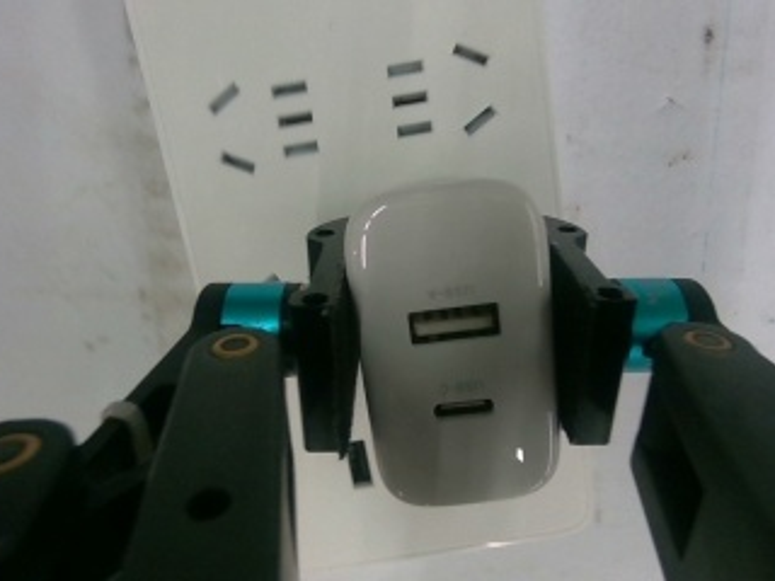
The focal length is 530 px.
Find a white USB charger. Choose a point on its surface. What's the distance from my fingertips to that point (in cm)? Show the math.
Where the fingertips would meet: pixel (440, 320), depth ≈ 11.2 cm
White USB charger: pixel (458, 337), depth ≈ 8.0 cm
Forward = object depth − fingertip depth = 8.0 − 11.2 = -3.2 cm
Right of the fingertips ≈ 0.0 cm
Down from the fingertips ≈ 0.1 cm
Distance = √(forward² + right² + down²) = √((-3.2)² + 0.0² + 0.1²) = 3.2 cm
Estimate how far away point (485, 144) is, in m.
0.12
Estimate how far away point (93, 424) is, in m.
0.16
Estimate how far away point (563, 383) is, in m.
0.08
